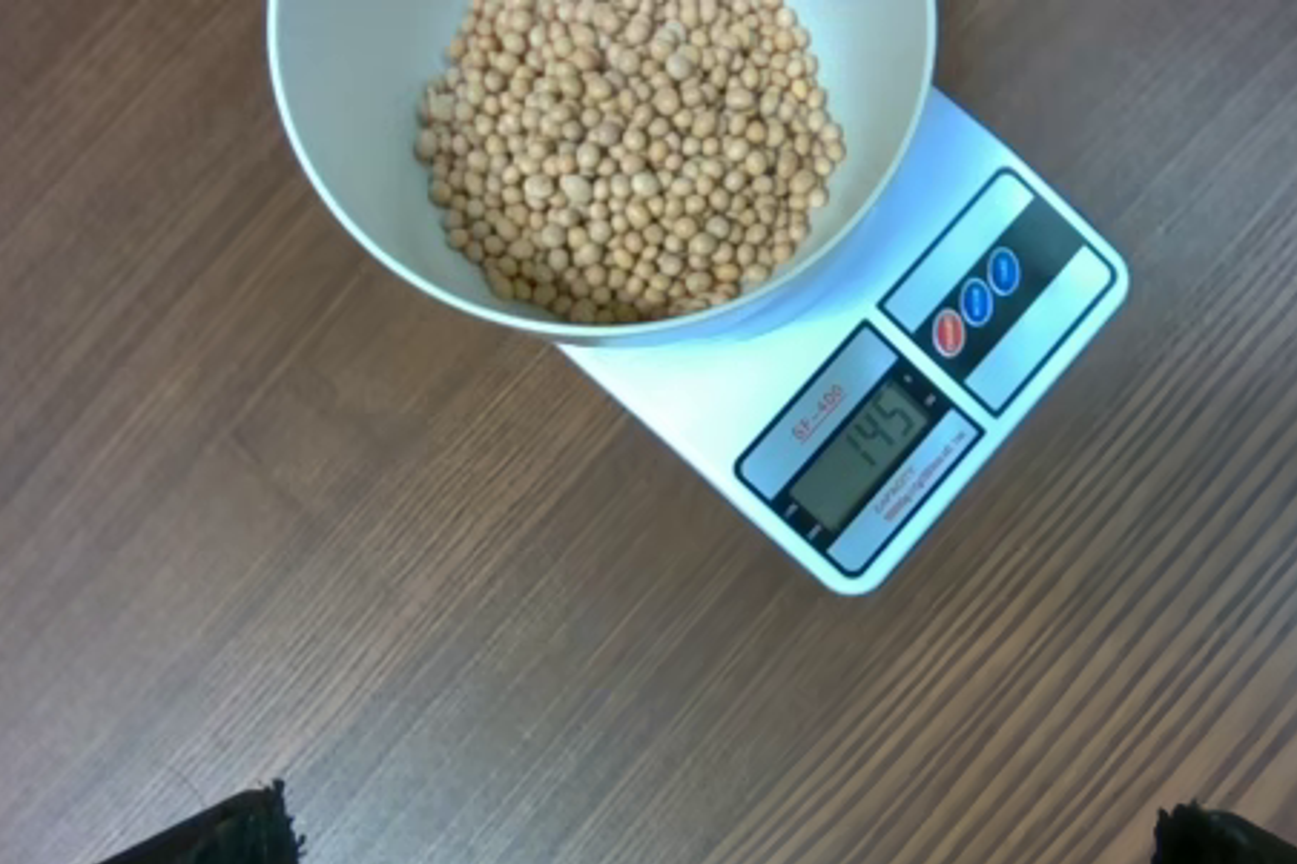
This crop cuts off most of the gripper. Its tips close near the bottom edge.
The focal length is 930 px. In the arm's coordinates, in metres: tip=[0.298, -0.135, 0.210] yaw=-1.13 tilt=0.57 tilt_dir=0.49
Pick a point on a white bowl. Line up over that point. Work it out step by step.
White bowl: pixel (357, 47)
Spot straight below the gripper: (765, 694)
Gap right in the image ≈ -0.113 m
Gap up in the image ≈ 0.178 m
Image right, in the arm's axes = (cos(yaw), sin(yaw)) = (cos(-1.13), sin(-1.13)) = (0.427, -0.904)
Image up, in the arm's axes = (-sin(yaw), cos(yaw)) = (0.904, 0.427)
Move = gap right × image right + gap up × image up = -0.113 × (0.427, -0.904) + 0.178 × (0.904, 0.427) = (0.113, 0.178) m
Target = tip + move = (0.298, -0.135) + (0.113, 0.178) = (0.411, 0.043) m
Distance to move = √(0.113² + 0.178²) = 0.211 m
Lined up before the move (within 0.02 m)? 0.211 ≥ 0.02, so no
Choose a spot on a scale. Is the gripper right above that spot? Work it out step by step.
Scale: pixel (842, 414)
Spot straight below the gripper: (765, 694)
Gap right in the image ≈ 0.024 m
Gap up in the image ≈ 0.091 m
Image right, in the arm's axes = (cos(yaw), sin(yaw)) = (cos(-1.13), sin(-1.13)) = (0.427, -0.904)
Image up, in the arm's axes = (-sin(yaw), cos(yaw)) = (0.904, 0.427)
Move = gap right × image right + gap up × image up = 0.024 × (0.427, -0.904) + 0.091 × (0.904, 0.427) = (0.093, 0.017) m
Target = tip + move = (0.298, -0.135) + (0.093, 0.017) = (0.391, -0.118) m
Distance to move = √(0.093² + 0.017²) = 0.095 m
Lined up (within 0.02 m)? 0.095 ≥ 0.02, so no
